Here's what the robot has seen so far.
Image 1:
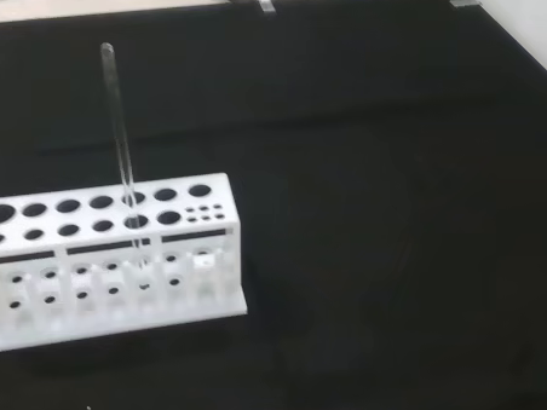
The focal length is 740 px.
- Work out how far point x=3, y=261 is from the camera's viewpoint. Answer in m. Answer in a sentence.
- By my estimate, point x=3, y=261 is 0.638 m from the camera.
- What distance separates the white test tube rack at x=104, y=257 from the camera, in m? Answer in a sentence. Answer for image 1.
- From where the picture was taken, the white test tube rack at x=104, y=257 is about 0.643 m away.
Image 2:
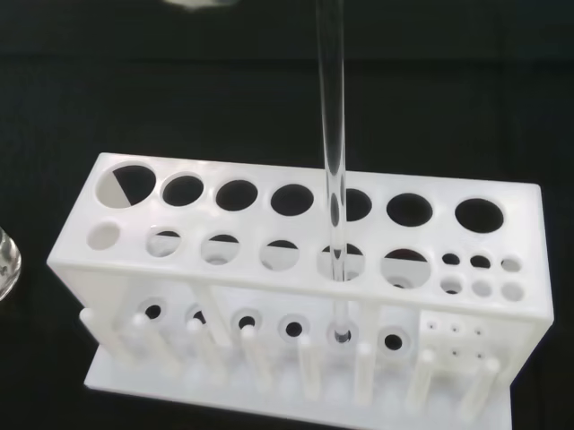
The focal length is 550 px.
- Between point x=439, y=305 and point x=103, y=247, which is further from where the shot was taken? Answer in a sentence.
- Looking at point x=103, y=247 and point x=439, y=305, the one further back is point x=103, y=247.
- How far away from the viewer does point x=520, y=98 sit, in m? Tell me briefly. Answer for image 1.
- Along the camera's viewing axis, point x=520, y=98 is 0.973 m out.
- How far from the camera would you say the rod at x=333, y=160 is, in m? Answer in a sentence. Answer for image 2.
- The camera sees the rod at x=333, y=160 at a depth of 0.207 m.
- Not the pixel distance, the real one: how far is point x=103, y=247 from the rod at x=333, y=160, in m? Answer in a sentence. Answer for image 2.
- The distance from point x=103, y=247 to the rod at x=333, y=160 is 0.132 m.
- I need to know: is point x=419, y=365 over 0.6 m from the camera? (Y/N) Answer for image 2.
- N
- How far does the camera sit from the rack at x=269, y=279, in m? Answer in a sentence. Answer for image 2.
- The rack at x=269, y=279 appears at a camera distance of 0.244 m.
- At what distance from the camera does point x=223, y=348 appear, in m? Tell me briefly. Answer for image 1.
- The range from the camera to point x=223, y=348 is 0.648 m.
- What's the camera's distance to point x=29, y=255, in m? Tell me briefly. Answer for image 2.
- Point x=29, y=255 appears at a camera distance of 0.374 m.
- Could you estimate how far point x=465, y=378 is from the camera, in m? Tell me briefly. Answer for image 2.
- The distance from the camera to point x=465, y=378 is 0.288 m.
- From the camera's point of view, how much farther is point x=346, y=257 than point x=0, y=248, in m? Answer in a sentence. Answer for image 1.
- The difference in camera distance, point x=346, y=257 minus point x=0, y=248, is 0.126 m.
